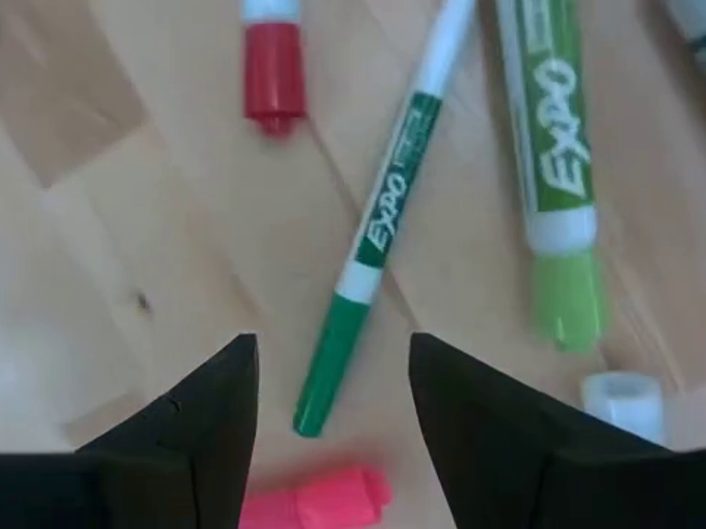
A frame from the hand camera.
The light-green-capped marker @ (552, 162) is the target. Which way does the thin green marker @ (375, 235) have to move in the image to reach it, right or left?
(1) right
(2) left
1

On the image's horizontal axis, does the red-capped marker @ (274, 52) fall left or right of the light-green-capped marker @ (552, 162)?
(1) right
(2) left
2

To end up at the light-green-capped marker @ (552, 162), should the pink marker @ (316, 500) be nudged left or right?
(1) left
(2) right
2

Would the fingertips end up short of the thin green marker @ (375, 235) if the gripper moved forward exactly 0.016 m?
(1) No
(2) Yes
2

